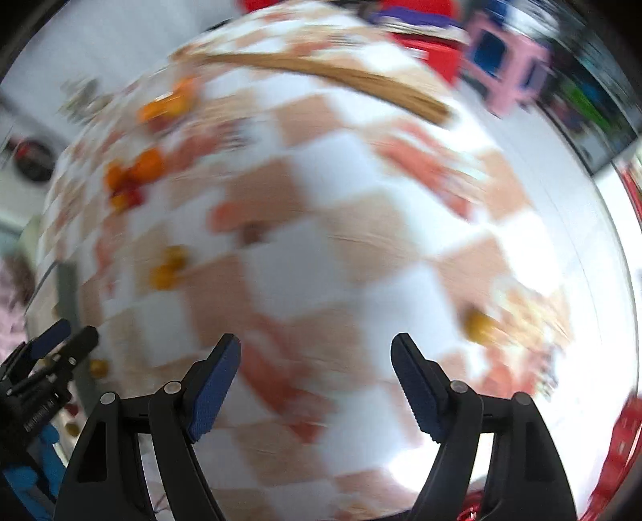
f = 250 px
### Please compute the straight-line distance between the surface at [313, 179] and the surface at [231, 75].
About 22.1 cm.

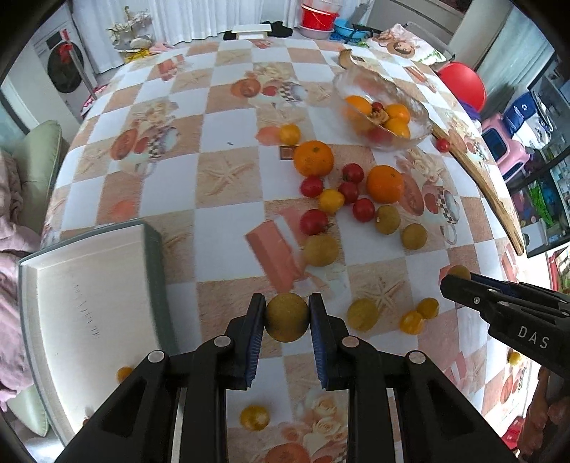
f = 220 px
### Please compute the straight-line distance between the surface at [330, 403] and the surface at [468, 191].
About 31.7 cm.

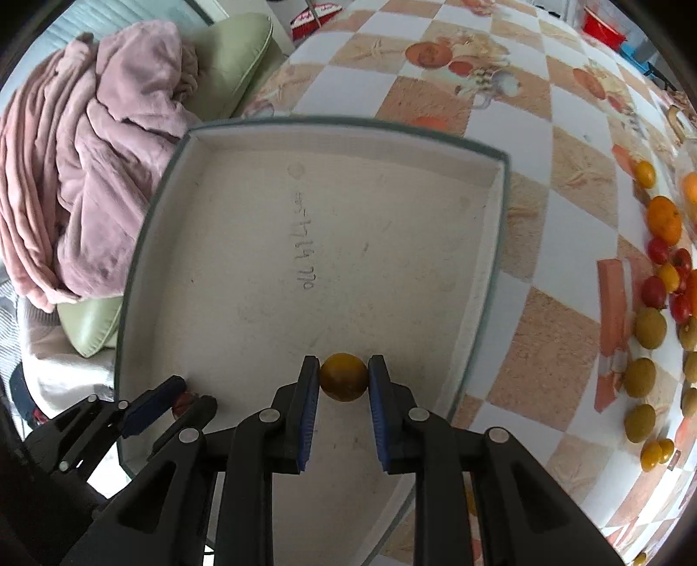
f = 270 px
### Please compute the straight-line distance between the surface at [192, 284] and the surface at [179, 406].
About 8.4 cm.

